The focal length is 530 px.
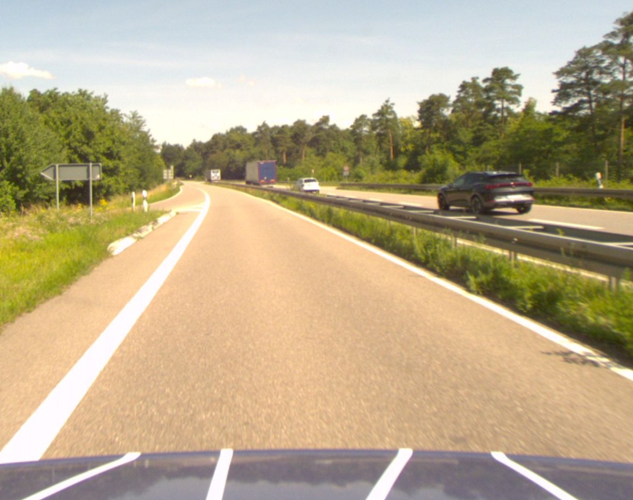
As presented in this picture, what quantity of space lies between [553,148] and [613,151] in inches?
245

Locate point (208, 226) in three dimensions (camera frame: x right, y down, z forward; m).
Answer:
(-4.01, -0.82, 18.59)

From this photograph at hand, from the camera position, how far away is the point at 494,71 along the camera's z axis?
82.4m

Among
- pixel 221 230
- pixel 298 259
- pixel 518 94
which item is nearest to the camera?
pixel 298 259

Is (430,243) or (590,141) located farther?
(590,141)

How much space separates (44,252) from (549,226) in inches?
526

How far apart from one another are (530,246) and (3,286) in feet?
24.5

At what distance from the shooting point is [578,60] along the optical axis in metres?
69.1

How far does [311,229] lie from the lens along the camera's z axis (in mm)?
16828

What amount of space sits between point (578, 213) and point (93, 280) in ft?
55.2

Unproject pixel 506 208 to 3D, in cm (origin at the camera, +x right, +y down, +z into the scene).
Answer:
(560, -136, 1749)

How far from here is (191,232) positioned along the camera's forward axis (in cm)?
1671

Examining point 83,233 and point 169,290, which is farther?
point 83,233

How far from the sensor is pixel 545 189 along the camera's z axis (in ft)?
54.6

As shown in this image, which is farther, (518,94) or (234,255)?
(518,94)

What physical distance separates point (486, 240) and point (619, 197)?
14.5m

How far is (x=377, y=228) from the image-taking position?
14289 millimetres

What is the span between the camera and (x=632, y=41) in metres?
64.4

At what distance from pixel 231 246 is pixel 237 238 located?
75.2 inches

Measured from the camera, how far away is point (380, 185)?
46345mm

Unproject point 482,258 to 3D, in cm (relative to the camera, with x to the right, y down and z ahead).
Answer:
(218, 8, 786)

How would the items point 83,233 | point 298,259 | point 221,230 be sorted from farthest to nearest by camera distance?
point 221,230, point 83,233, point 298,259

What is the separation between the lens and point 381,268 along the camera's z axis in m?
9.78
